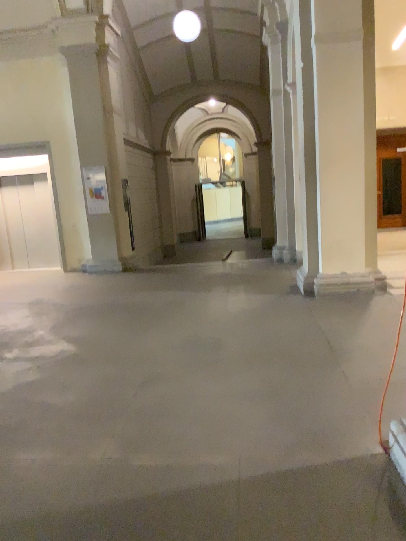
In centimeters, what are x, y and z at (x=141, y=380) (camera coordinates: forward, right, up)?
(362, -49, -93)

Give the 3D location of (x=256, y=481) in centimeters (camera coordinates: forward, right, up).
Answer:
(227, 27, -110)

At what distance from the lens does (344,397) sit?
3.07 m

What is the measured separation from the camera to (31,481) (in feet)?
7.91

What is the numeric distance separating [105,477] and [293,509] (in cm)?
100

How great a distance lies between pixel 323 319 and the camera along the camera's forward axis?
15.8ft

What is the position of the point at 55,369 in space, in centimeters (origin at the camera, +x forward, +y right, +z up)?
(396, -130, -93)

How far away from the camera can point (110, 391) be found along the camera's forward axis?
11.3 ft

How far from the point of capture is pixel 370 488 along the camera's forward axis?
7.07ft

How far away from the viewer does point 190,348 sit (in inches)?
168

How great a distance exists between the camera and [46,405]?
3281 millimetres

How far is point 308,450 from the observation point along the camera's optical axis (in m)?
2.50

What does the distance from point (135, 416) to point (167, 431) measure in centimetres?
32

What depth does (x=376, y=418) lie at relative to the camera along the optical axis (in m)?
2.52

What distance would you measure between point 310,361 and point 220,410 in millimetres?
1067

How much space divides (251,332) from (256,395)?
4.72 feet

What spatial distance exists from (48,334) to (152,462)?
113 inches
